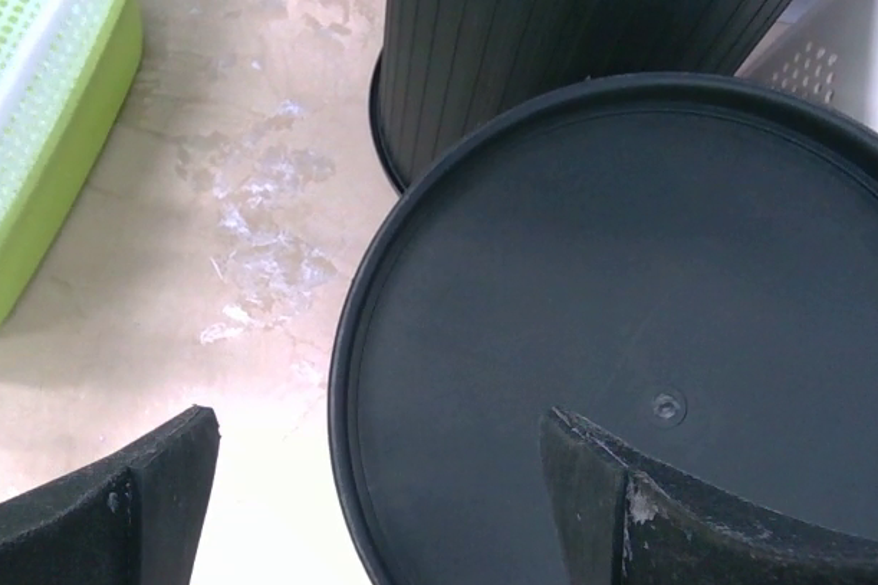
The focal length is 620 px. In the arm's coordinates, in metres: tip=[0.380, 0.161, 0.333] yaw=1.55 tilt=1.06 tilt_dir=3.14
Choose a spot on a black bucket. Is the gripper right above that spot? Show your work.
Black bucket: pixel (674, 262)
Spot straight below the gripper: (387, 430)
Gap right in the picture ≈ 0.104 m
Gap up in the picture ≈ 0.059 m
Picture right, in the arm's axes = (cos(yaw), sin(yaw)) = (cos(1.55), sin(1.55)) = (0.021, 1.000)
Picture up, in the arm's axes = (-sin(yaw), cos(yaw)) = (-1.000, 0.021)
Move = gap right * picture right + gap up * picture up = 0.104 * (0.021, 1.000) + 0.059 * (-1.000, 0.021) = (-0.057, 0.105) m
Goal = tip + move = (0.380, 0.161) + (-0.057, 0.105) = (0.323, 0.266) m
Distance to move = sqrt((-0.057)^2 + 0.105^2) = 0.119 m
Lined up (within 0.02 m)? 0.119 >= 0.02, so no
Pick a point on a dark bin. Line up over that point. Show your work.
Dark bin: pixel (480, 53)
Spot straight below the gripper: (387, 430)
Gap right in the picture ≈ 0.042 m
Gap up in the picture ≈ 0.168 m
Picture right, in the arm's axes = (cos(yaw), sin(yaw)) = (cos(1.55), sin(1.55)) = (0.021, 1.000)
Picture up, in the arm's axes = (-sin(yaw), cos(yaw)) = (-1.000, 0.021)
Move = gap right * picture right + gap up * picture up = 0.042 * (0.021, 1.000) + 0.168 * (-1.000, 0.021) = (-0.167, 0.046) m
Goal = tip + move = (0.380, 0.161) + (-0.167, 0.046) = (0.213, 0.207) m
Distance to move = sqrt((-0.167)^2 + 0.046^2) = 0.173 m
Already lined up (within 0.02 m)? 0.173 >= 0.02, so no
